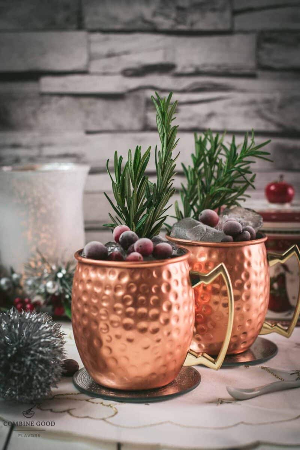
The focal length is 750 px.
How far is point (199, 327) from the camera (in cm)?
63.1
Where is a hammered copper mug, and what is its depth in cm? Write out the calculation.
Pixel: (139, 320)
Opposite edges: (72, 323), (232, 315)
Apparent size = √((232 − 72)² + (323 − 315)²) = 160 px
Real size ≈ 12.0 cm
Distance from the camera = focal length × real size / apparent size = 750 × 12.0 / 160 = 56.2 cm
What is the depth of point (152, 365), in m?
0.56
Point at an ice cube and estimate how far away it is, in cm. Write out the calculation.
Pixel: (196, 231)
Opposite edges: (172, 227), (224, 236)
Apparent size = √((224 − 172)² + (236 − 227)²) = 53 px
Real size ≈ 4.5 cm
Distance from the camera = focal length × real size / apparent size = 750 × 4.5 / 53 = 63.7 cm
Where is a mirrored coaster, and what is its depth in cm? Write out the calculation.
Pixel: (139, 396)
Opposite edges: (78, 389), (197, 385)
Apparent size = √((197 − 78)² + (389 − 385)²) = 119 px
Real size ≈ 9.3 cm
Distance from the camera = focal length × real size / apparent size = 750 × 9.3 / 119 = 58.6 cm
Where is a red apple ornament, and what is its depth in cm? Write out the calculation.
Pixel: (279, 191)
Opposite edges: (265, 190), (294, 193)
Apparent size = √((294 − 265)² + (193 − 190)²) = 29 px
Real size ≈ 3.3 cm
Distance from the camera = focal length × real size / apparent size = 750 × 3.3 / 29 = 85.3 cm
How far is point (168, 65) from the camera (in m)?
1.04
